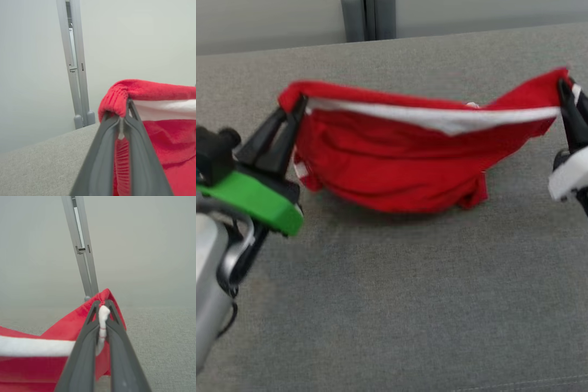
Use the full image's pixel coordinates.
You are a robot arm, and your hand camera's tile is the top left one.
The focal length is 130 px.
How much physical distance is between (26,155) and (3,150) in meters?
0.386

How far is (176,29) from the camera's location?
71.6 centimetres

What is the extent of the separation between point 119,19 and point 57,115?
532 millimetres

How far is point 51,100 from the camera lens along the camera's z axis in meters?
0.624

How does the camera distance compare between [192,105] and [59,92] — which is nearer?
[192,105]

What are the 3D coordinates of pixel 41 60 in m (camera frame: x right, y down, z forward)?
(-0.219, -0.148, 0.545)

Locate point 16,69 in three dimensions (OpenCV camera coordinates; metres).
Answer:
(-0.300, -0.108, 0.528)

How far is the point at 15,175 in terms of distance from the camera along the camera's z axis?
0.293 meters

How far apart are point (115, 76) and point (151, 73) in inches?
10.11

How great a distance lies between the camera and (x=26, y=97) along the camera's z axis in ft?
1.912

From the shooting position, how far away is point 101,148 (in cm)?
6.3

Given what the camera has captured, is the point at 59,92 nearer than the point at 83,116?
Yes

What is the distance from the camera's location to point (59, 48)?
1.804 feet

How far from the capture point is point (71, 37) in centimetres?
55.5

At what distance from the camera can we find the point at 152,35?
2.218 feet

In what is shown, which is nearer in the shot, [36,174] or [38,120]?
[36,174]

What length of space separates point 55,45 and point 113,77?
0.998 ft
